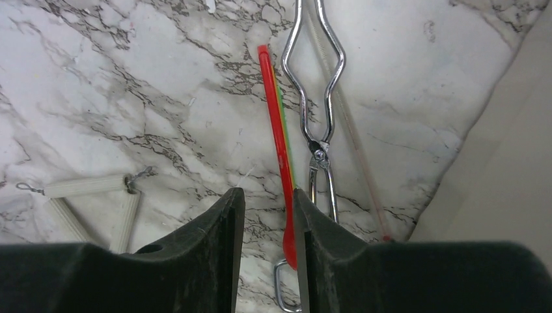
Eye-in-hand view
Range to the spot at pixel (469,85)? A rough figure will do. 17 centimetres.
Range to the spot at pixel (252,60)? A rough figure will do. 17 centimetres.
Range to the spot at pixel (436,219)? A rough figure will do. 16 centimetres.
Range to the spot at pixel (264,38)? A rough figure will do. 17 centimetres.
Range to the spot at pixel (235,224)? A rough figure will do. 12 centimetres.
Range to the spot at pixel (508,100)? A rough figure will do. 15 centimetres.
